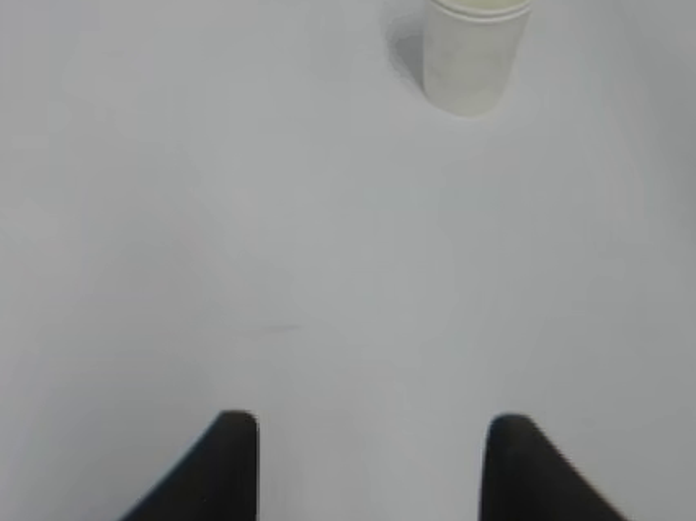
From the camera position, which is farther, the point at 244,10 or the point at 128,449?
the point at 244,10

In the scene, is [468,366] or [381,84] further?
[381,84]

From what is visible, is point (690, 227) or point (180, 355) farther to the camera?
point (690, 227)

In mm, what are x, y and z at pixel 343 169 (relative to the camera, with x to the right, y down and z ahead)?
(-2, -54, 476)

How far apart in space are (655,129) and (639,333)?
0.157 m

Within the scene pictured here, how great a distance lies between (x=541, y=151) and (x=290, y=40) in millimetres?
191

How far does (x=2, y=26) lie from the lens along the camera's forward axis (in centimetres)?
55.8

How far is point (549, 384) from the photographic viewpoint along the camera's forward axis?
0.387 meters

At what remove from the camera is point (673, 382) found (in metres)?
0.387

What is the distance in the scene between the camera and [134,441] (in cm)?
36.9

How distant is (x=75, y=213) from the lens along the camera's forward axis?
1.486ft

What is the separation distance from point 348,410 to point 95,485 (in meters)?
0.116

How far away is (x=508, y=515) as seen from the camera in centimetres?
10.3

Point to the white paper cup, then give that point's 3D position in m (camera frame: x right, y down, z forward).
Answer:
(477, 25), at (0.072, -0.130, 0.442)

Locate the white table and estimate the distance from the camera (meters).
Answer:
[87, 201], 0.458 meters

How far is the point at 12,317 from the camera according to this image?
0.409 meters

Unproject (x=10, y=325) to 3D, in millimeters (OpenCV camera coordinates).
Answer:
(-168, 32, 407)

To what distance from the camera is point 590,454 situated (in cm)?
36.5

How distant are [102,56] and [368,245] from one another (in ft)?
0.783
